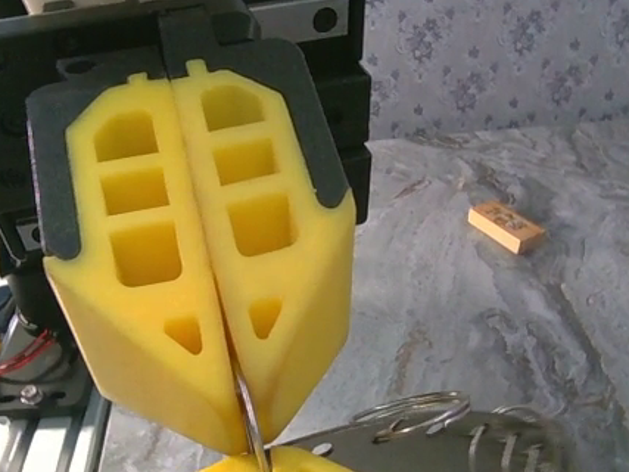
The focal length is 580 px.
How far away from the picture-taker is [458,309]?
441 mm

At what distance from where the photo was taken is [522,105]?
732 mm

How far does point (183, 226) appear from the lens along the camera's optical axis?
0.296 ft

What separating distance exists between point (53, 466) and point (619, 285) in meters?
0.424

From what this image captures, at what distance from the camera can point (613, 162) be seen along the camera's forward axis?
620mm

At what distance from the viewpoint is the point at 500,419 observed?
0.355 m

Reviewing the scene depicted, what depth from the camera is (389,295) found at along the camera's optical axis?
454mm

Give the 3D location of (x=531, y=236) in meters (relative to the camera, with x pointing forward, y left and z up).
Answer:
(0.490, -0.177, -0.001)

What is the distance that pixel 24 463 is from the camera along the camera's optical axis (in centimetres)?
33.1

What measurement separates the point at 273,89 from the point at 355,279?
373mm

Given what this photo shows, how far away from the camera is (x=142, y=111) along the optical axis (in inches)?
3.96

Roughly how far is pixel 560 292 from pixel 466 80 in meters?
0.338

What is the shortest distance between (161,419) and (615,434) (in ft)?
1.106

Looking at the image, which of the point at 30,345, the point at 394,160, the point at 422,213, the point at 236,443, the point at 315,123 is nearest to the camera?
the point at 236,443

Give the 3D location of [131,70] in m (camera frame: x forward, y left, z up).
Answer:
(0.109, 0.035, 0.032)

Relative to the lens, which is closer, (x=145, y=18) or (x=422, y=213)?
(x=145, y=18)

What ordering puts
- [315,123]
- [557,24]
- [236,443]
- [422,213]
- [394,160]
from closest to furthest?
[236,443] < [315,123] < [422,213] < [394,160] < [557,24]

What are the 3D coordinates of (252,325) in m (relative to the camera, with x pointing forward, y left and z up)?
(0.085, 0.009, -0.013)

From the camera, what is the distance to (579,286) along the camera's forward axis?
460 millimetres

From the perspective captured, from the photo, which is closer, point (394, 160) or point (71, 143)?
point (71, 143)

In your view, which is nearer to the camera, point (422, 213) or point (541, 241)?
point (541, 241)

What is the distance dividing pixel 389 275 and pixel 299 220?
0.391 metres

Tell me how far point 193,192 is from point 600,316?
16.18 inches
